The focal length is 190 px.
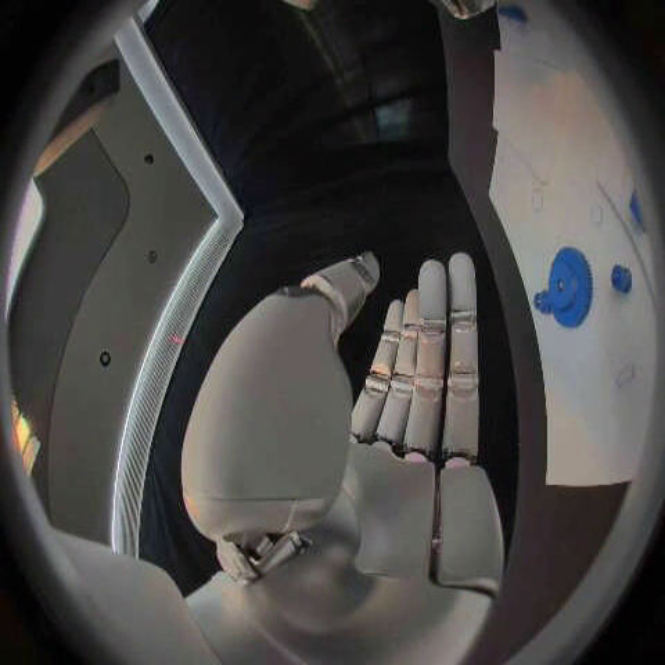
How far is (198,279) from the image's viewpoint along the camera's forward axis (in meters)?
1.238

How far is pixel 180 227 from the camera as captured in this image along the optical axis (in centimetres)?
118.1

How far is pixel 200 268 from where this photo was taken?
124.6 centimetres

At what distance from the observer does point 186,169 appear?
116.8 cm

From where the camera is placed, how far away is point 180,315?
1151 mm

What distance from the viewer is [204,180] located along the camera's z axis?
128.5 cm
